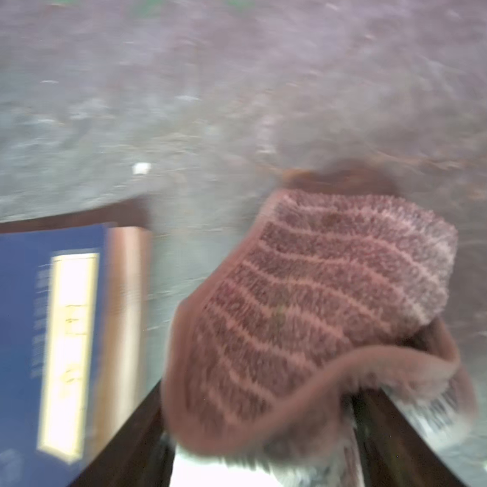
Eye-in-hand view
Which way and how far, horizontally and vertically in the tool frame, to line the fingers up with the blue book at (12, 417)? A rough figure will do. 14 cm to the left, 7 cm down
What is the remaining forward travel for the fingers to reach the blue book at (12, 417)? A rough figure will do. 4 cm
